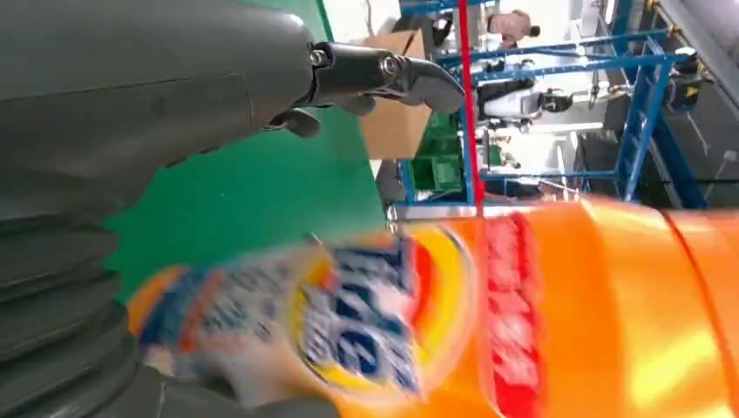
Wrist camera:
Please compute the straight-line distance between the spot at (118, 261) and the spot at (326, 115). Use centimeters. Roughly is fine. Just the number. 44
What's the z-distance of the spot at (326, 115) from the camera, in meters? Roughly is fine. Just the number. 0.66
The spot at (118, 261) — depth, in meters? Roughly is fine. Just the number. 0.30
